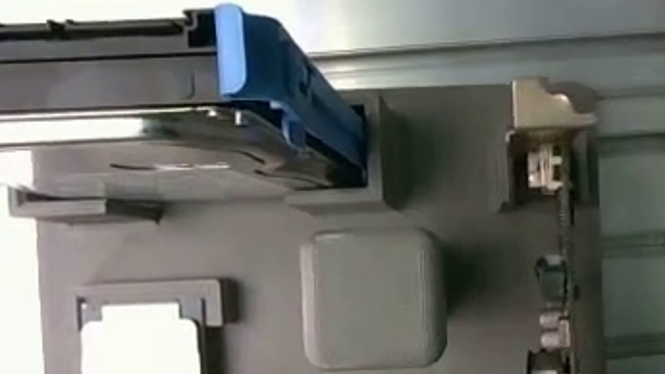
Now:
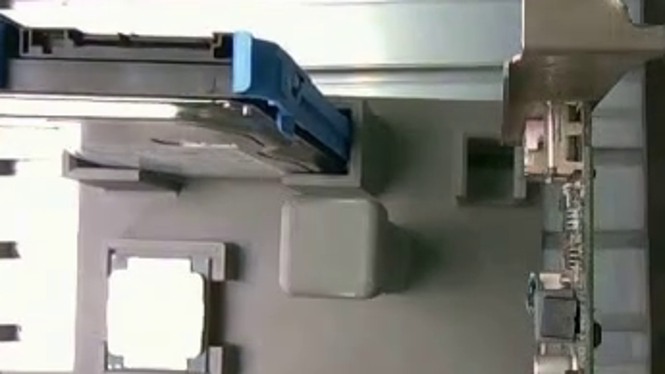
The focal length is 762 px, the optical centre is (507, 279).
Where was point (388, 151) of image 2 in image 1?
[408, 151]
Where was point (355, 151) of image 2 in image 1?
[373, 157]
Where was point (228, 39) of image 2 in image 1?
[207, 18]
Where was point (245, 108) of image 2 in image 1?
[238, 116]
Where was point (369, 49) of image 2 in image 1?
[372, 29]
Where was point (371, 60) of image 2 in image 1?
[376, 43]
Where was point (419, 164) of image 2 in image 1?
[447, 167]
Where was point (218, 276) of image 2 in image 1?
[215, 321]
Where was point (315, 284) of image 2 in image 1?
[355, 356]
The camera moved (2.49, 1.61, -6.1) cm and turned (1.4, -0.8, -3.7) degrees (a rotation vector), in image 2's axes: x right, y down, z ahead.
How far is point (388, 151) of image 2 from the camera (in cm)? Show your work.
Same point in image 1: (408, 151)
Lens distortion: small
With the camera's turn undone = (408, 151) rotated by (-1.4, 0.8, 3.7) degrees = (427, 165)
Disparity in x = 427 - 388 = 39 px
Pixels from centre = 427 - 507 = -80 px
Depth = (focal length · move right - pixels from centre · move ahead) / disparity = (762 · 2.49 - (-80) · (-6.1)) / 39 = (1897.38 - 488) / 39 = 1409.38 / 39 = 36.1 cm
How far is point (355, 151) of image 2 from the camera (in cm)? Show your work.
Same point in image 1: (373, 157)
Lens distortion: small
With the camera's turn undone = (373, 157) rotated by (-1.4, 0.8, 3.7) degrees = (392, 168)
Disparity in x = 392 - 355 = 37 px
Pixels from centre = 392 - 507 = -115 px
Depth = (focal length · move right - pixels from centre · move ahead) / disparity = (762 · 2.49 - (-115) · (-6.1)) / 37 = (1897.38 - 701.5) / 37 = 1195.88 / 37 = 32.3 cm
